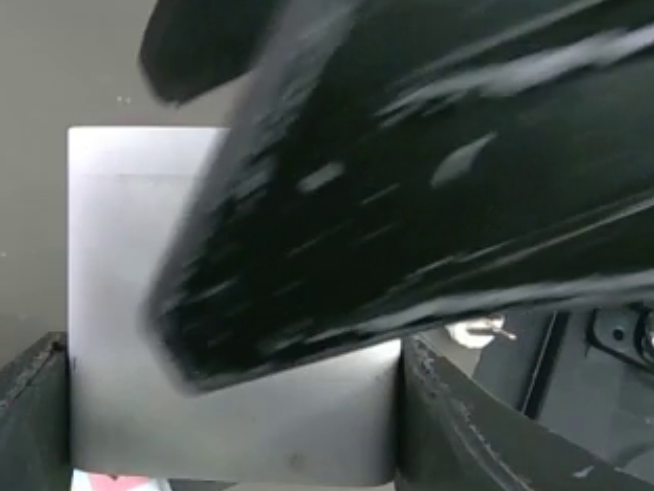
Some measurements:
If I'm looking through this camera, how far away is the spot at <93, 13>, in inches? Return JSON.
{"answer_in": 18.3}

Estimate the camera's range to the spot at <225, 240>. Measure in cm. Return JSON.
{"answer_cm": 7.6}

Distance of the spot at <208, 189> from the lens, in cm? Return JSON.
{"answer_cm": 7.5}

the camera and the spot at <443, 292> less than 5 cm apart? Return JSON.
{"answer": false}

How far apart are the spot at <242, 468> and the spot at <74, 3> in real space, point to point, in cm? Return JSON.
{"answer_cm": 40.4}

